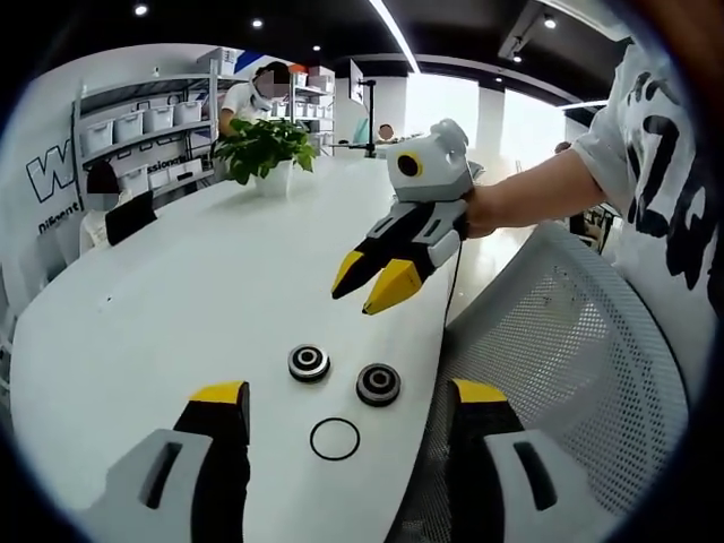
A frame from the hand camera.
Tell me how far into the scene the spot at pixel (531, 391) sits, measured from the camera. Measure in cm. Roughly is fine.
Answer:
15 centimeters.
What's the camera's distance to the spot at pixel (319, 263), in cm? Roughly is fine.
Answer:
42 centimeters.
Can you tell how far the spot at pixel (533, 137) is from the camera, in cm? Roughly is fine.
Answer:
331 centimeters.
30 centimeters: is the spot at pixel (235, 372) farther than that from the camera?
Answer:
No.
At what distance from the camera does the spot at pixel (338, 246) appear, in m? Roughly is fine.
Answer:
0.47 meters.
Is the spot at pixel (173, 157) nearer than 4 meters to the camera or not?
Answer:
Yes.
